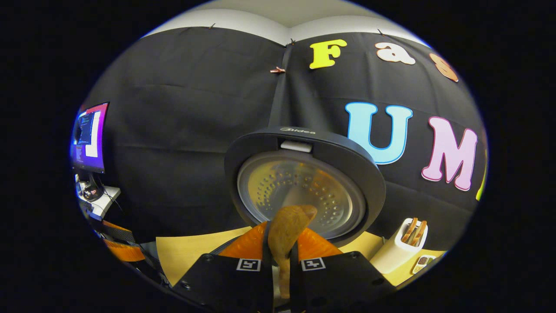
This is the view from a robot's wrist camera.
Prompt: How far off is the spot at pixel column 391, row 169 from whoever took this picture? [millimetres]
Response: 564 mm

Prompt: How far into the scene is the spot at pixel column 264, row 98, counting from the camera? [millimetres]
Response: 1006 mm

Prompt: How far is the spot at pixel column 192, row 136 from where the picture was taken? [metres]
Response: 0.75 m

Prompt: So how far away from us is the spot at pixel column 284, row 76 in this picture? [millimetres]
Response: 912 mm

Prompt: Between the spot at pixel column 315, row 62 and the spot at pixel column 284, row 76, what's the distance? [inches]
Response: 11 in

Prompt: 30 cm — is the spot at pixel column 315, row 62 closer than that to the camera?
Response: No

